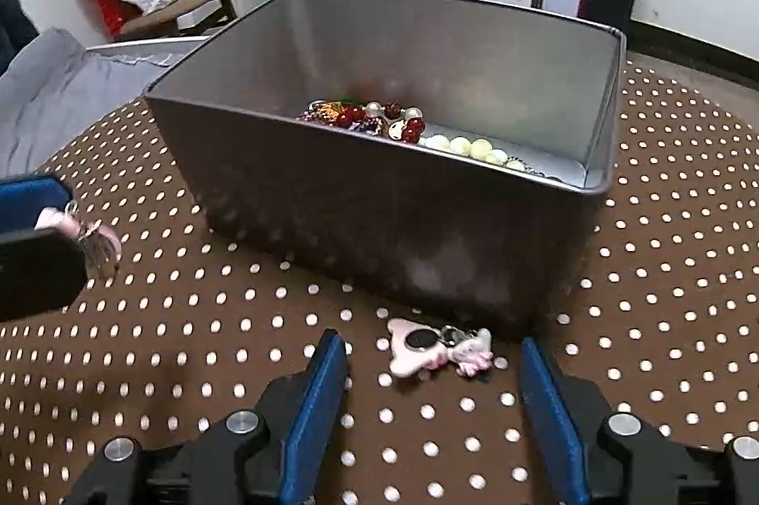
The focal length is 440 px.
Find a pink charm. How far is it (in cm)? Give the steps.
Location: (417, 344)
Endpoints: (391, 348), (445, 345)
Apparent span = √((445 − 391)² + (348 − 345)²) = 54 px
True span ≈ 1.6 cm
Depth = focal length × true span / apparent span = 440 × 1.6 / 54 = 13.0 cm
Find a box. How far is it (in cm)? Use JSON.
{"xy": [464, 239], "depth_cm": 10.7}
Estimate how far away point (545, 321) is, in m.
0.132
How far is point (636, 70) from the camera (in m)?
0.245
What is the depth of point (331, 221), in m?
0.124
